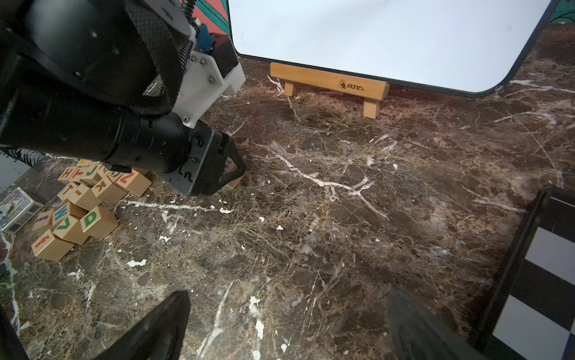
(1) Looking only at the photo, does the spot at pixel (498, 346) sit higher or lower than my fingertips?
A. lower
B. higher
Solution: A.
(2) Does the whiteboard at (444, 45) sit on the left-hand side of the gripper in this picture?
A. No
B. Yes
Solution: A.
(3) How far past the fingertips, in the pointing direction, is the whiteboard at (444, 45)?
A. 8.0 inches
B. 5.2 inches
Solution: A.
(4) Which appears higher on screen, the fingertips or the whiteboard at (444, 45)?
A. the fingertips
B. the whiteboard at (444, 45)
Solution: B.
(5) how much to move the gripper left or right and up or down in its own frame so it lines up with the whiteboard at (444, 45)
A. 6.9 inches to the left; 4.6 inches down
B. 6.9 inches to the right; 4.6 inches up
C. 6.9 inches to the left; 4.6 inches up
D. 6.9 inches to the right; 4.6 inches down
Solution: B.
